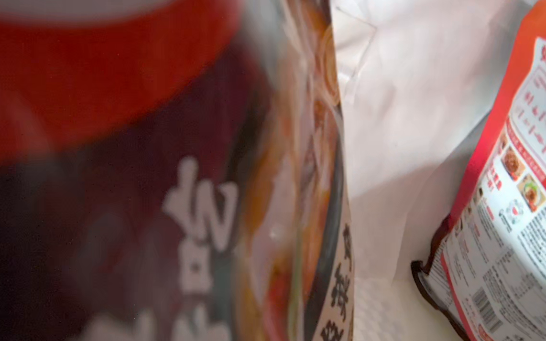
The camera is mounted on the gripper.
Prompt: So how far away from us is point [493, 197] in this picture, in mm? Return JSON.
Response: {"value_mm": 270}

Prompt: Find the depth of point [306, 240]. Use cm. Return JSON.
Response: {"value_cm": 9}

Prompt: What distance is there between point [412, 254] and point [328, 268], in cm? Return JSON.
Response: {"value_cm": 33}

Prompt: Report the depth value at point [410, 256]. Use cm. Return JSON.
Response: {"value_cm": 39}

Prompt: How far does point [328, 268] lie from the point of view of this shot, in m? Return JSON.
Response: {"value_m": 0.11}

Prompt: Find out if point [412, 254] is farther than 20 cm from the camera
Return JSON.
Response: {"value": true}

